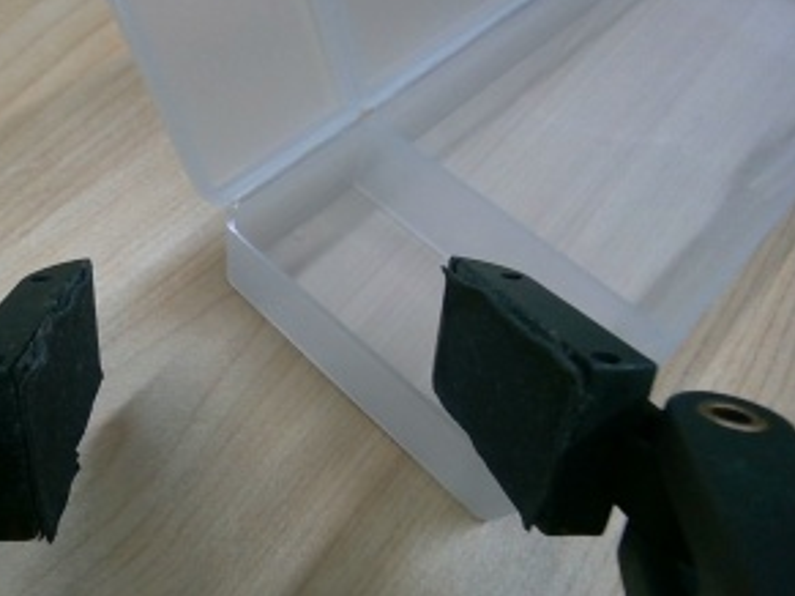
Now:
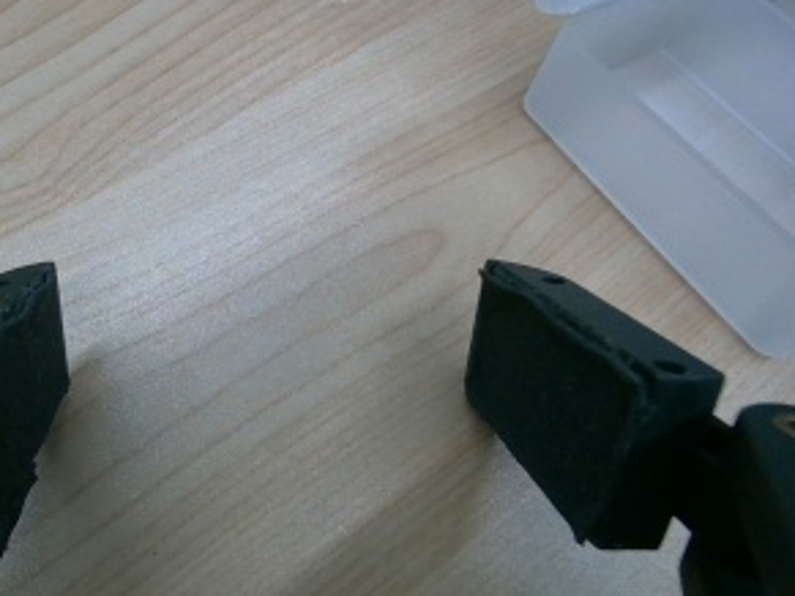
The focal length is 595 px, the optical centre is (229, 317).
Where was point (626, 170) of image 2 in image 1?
[299, 327]
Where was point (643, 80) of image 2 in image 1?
[332, 210]
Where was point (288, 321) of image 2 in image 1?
out of view
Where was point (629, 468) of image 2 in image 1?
on the gripper
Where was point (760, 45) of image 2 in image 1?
[438, 158]
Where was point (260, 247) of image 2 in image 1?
out of view
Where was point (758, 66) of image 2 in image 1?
[437, 180]
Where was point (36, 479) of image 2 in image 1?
on the gripper
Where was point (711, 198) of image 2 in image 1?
[358, 362]
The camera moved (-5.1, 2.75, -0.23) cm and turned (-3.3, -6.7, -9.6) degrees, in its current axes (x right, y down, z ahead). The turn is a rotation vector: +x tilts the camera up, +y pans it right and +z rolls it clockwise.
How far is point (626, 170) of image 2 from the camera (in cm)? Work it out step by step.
Same point in image 1: (299, 327)
Lens distortion: small
Without the rotation = (299, 327) rotated by (3.3, 6.7, 9.6) degrees = (371, 310)
Parallax in x = 371 - 626 = -255 px
Pixels from centre = 371 - 229 = 142 px
Depth = (focal length × move right - pixels from centre × move ahead) / parallax = (595 × (-5.1) - 142 × (-0.23)) / (-255) = (-3034.5 - (-32.66)) / (-255) = -3001.84 / (-255) = 11.8 cm
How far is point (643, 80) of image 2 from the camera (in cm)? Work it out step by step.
Same point in image 1: (332, 210)
Lens distortion: small
Without the rotation = (332, 210) rotated by (3.3, 6.7, 9.6) degrees = (427, 196)
Parallax in x = 427 - 643 = -216 px
Pixels from centre = 427 - 229 = 198 px
Depth = (focal length × move right - pixels from centre × move ahead) / parallax = (595 × (-5.1) - 198 × (-0.23)) / (-216) = (-3034.5 - (-45.54)) / (-216) = -2988.96 / (-216) = 13.8 cm
